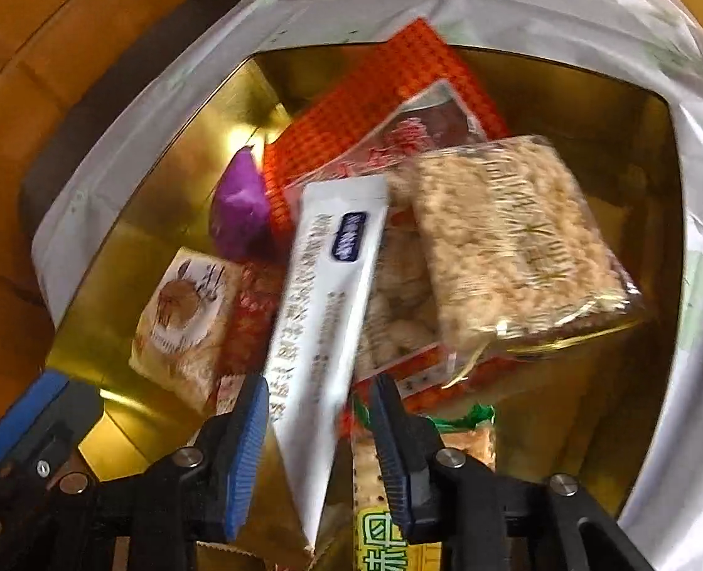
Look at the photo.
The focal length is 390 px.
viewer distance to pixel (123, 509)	60 mm
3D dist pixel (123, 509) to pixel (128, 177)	346 mm
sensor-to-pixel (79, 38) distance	499 mm
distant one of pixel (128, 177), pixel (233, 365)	pixel (128, 177)
